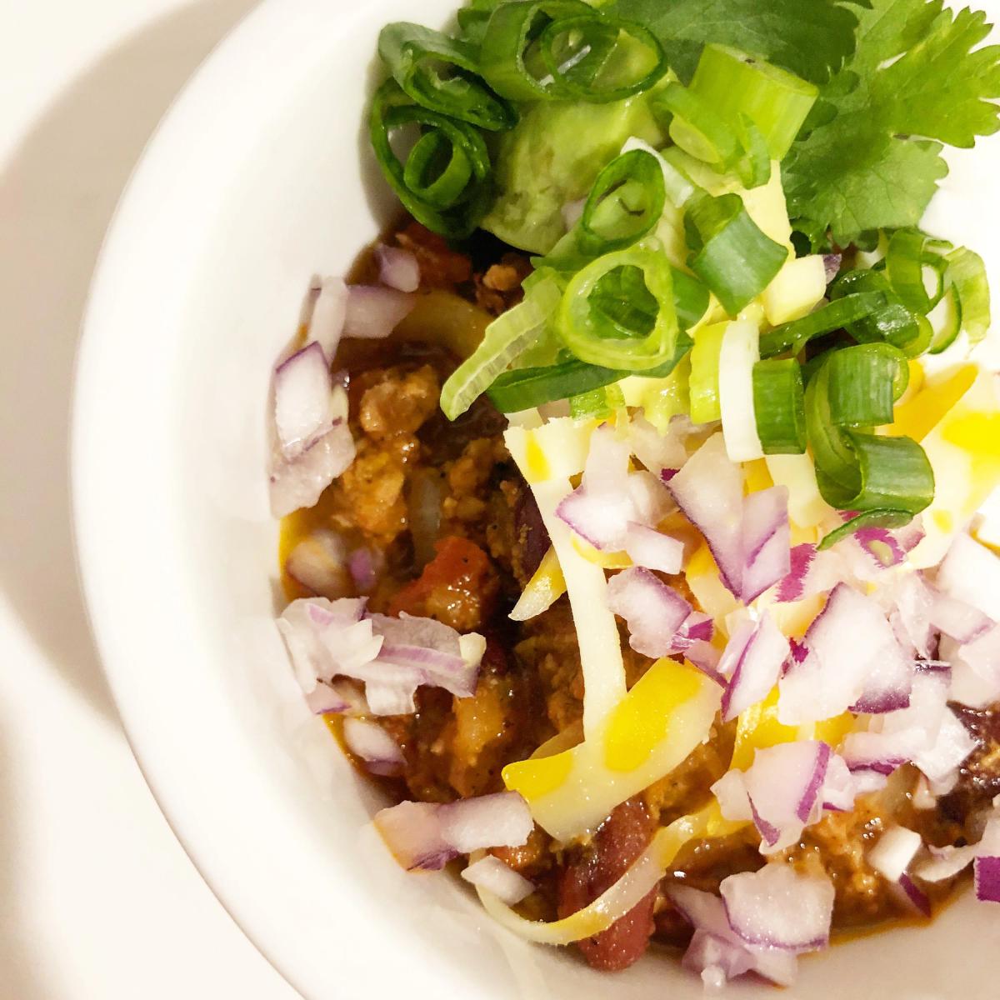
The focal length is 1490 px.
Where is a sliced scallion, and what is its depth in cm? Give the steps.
Location: (501, 346)
Endpoints: (442, 411), (558, 283)
Size in the image = √((558 − 442)² + (411 − 283)²) = 173 px
Actual size ≈ 1.7 cm
Depth = focal length × actual size / size in the image = 1490 × 1.7 / 173 = 14.6 cm
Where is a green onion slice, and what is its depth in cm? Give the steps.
Location: (566, 381)
Endpoints: (488, 395), (690, 347)
Size in the image = √((690 − 488)² + (395 − 347)²) = 208 px
Actual size ≈ 2.0 cm
Depth = focal length × actual size / size in the image = 1490 × 2.0 / 208 = 14.3 cm
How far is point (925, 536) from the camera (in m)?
0.15
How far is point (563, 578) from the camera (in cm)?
15.0
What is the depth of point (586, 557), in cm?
14.8
